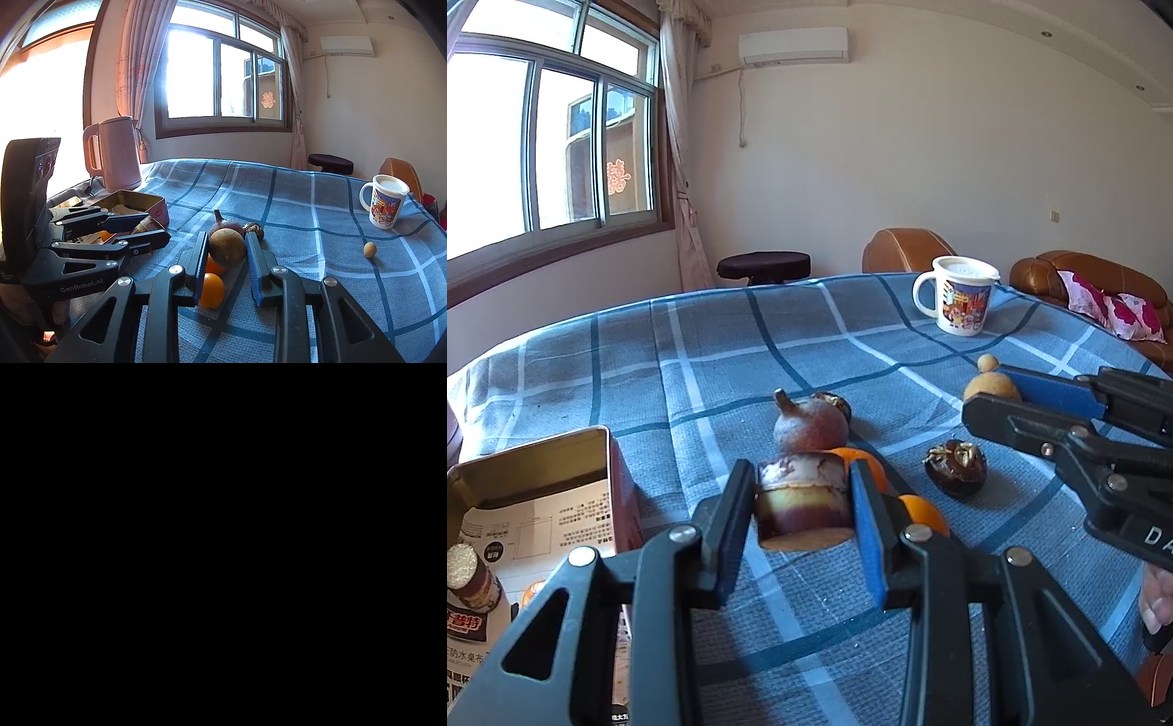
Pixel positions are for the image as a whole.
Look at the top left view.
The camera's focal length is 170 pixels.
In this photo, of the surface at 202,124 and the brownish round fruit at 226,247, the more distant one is the surface at 202,124.
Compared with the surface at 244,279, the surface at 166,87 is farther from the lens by 88.7 cm.
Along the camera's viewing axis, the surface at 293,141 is 223.2 cm out.
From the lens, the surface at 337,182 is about 37.1 cm away.
